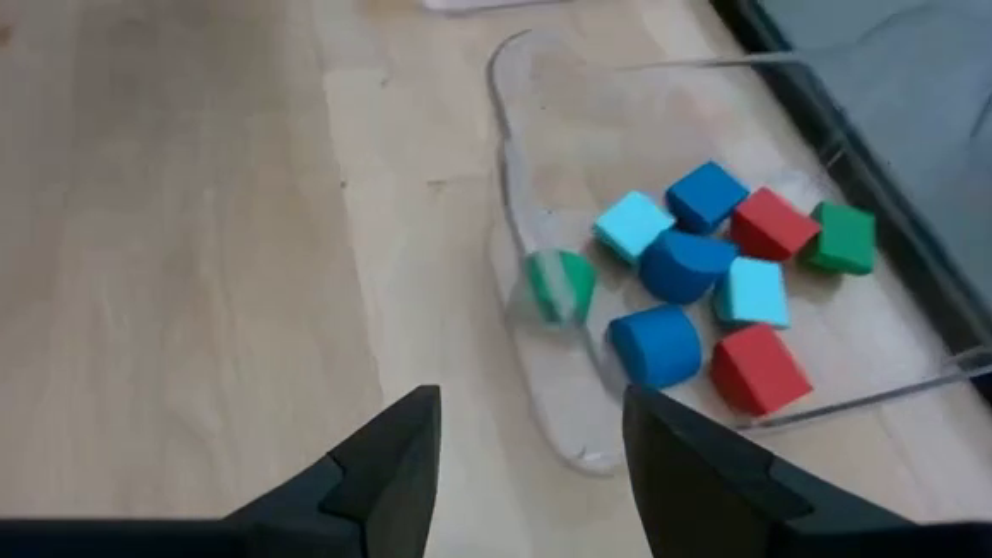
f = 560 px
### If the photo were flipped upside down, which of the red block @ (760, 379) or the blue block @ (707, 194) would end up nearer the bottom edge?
the blue block

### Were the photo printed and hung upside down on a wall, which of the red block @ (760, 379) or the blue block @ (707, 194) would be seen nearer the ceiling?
the red block

